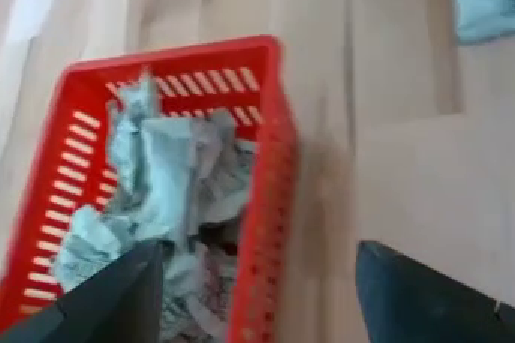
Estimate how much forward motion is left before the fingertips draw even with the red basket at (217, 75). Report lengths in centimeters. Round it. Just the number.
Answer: 11
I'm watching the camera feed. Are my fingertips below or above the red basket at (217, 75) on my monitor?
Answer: Below
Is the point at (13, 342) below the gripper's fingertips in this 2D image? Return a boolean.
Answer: True
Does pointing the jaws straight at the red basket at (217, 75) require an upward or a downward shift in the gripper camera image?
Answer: up
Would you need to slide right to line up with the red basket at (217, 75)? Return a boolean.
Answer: False
